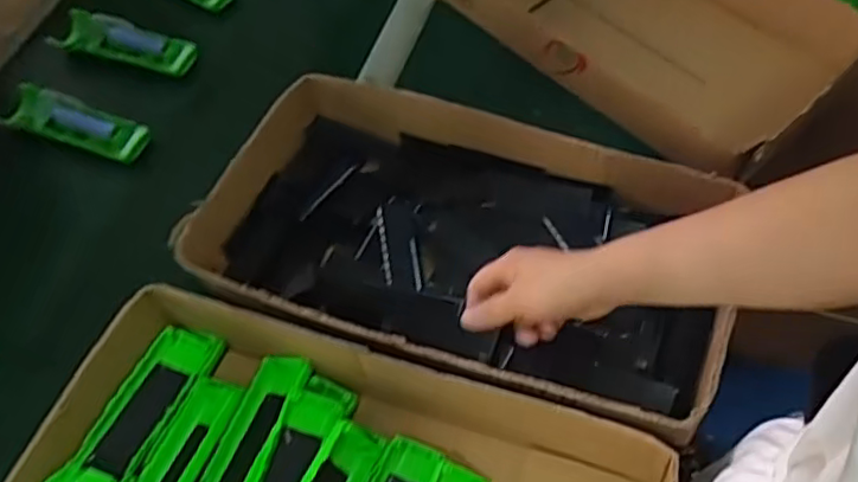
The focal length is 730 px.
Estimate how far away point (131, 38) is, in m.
0.82
